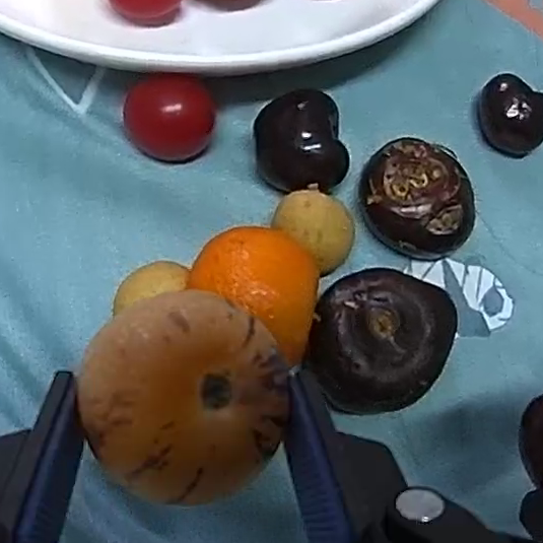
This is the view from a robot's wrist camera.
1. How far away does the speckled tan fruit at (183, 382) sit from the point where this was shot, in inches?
3.9
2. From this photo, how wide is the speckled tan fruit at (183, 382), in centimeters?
3.7
